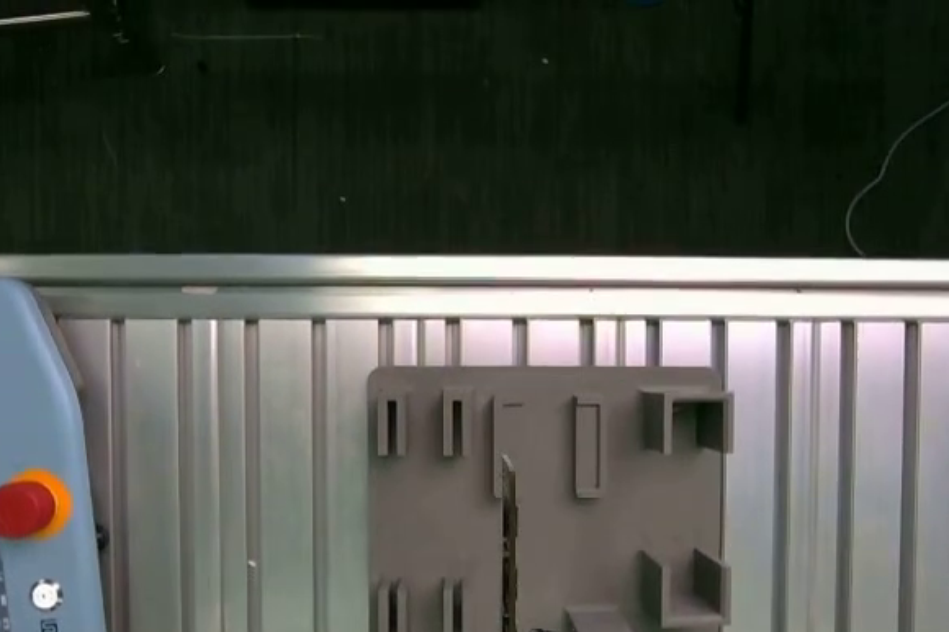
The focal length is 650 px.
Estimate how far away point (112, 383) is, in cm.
37.8
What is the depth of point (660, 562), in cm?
35.1
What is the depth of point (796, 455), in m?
0.389
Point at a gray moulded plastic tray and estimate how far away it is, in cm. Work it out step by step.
Pixel: (617, 451)
Endpoints: (370, 550), (719, 550)
Apparent size = 719 − 370 = 349 px
True size ≈ 20.5 cm
Distance = focal length × true size / apparent size = 650 × 20.5 / 349 = 38.2 cm
